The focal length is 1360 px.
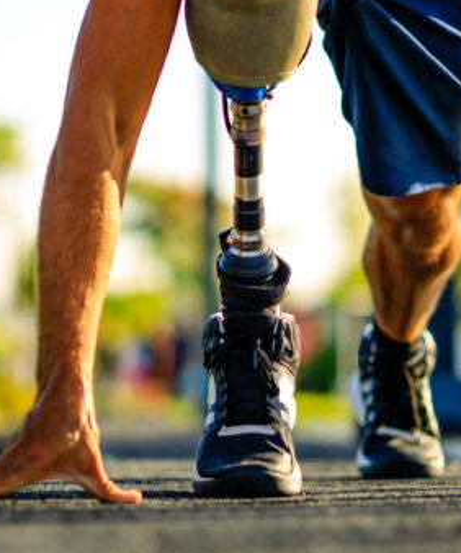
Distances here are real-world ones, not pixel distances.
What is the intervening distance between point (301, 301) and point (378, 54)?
4462 centimetres

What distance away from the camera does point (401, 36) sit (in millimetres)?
2892

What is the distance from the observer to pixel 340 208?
5908cm

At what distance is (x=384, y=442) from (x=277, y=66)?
1067mm

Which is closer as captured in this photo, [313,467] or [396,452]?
[396,452]

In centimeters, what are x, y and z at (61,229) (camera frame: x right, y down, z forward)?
(-29, -8, 230)

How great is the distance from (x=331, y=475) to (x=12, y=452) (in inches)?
54.9

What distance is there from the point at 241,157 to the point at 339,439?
459 cm

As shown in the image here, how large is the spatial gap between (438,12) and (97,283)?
3.56 feet

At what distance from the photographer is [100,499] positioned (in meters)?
2.10

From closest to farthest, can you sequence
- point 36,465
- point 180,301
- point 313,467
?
point 36,465 → point 313,467 → point 180,301

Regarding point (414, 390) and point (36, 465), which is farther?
point (414, 390)

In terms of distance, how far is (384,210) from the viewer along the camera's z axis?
10.4 ft

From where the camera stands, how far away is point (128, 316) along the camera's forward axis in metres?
64.1

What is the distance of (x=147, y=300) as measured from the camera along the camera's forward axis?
6901cm

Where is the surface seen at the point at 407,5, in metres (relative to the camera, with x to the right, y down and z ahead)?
(0.37, -0.57, 2.87)

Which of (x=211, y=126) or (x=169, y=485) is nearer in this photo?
(x=169, y=485)

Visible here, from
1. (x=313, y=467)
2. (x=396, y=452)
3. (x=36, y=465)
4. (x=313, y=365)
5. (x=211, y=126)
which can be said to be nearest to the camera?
(x=36, y=465)

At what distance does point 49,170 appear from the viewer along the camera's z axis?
238 centimetres

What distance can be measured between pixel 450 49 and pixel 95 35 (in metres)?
0.93

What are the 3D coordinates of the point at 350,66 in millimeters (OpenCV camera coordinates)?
(261, -456, 2961)

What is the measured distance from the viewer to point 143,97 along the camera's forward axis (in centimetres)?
243

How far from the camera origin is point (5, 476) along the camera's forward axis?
2.05 m
